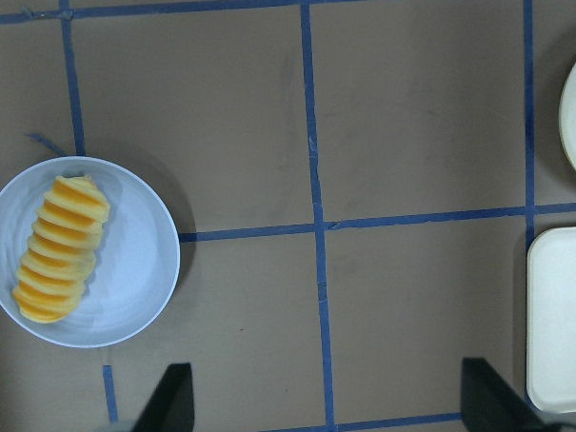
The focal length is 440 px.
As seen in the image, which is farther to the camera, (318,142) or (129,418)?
(129,418)

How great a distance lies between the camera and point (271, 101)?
0.465 metres

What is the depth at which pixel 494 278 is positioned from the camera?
502mm

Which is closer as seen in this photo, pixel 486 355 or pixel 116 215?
pixel 116 215

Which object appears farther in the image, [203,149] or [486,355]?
[486,355]

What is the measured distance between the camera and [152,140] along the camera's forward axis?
18.38 inches

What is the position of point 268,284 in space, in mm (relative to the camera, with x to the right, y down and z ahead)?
(-21, 75, 492)

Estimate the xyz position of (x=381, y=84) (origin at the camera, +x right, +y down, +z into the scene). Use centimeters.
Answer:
(9.9, -14.0, 46.7)

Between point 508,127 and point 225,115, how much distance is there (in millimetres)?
307

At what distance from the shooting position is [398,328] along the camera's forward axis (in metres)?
0.505

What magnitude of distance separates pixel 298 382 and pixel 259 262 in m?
0.147

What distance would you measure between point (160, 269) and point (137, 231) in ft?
0.157

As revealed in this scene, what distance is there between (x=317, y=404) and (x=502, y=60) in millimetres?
434

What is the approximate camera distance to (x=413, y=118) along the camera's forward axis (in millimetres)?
474

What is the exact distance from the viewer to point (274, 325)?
0.498m

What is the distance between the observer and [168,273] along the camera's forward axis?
1.528 ft

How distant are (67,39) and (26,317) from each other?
288 mm

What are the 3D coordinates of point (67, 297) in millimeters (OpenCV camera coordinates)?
(-225, 83, 453)

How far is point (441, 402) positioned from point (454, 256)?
176mm

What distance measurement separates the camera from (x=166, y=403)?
4.72 inches

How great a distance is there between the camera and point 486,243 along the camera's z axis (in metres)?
0.496
